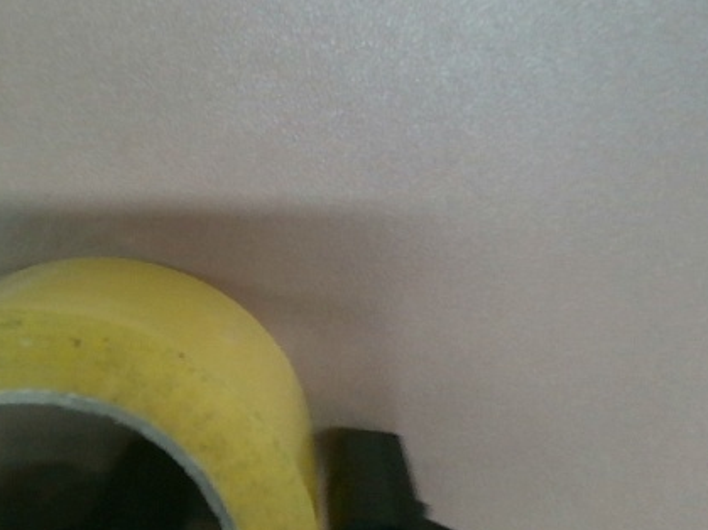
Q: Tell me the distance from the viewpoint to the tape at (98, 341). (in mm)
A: 107 mm
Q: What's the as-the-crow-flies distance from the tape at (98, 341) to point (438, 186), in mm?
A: 86 mm
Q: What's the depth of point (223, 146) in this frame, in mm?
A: 151 mm
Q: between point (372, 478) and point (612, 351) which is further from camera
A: point (612, 351)
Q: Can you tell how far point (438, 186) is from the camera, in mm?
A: 157 mm
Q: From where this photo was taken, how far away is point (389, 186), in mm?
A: 156 mm
